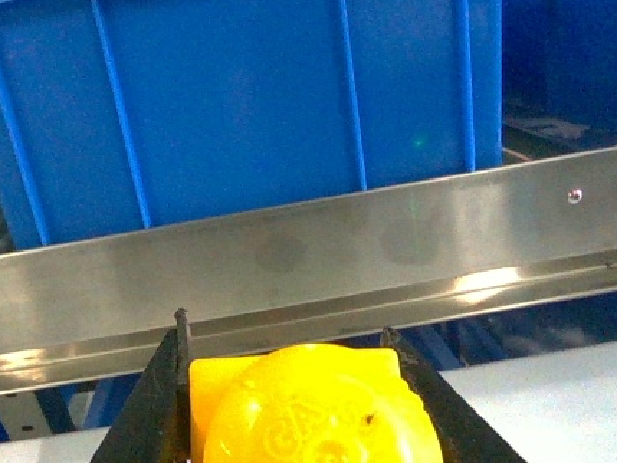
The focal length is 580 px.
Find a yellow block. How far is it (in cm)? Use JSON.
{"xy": [318, 460], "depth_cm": 6.3}
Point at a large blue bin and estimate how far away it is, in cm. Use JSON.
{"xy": [301, 58], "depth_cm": 32.4}
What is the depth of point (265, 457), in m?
0.064
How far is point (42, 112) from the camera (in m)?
0.336
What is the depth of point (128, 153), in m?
0.339
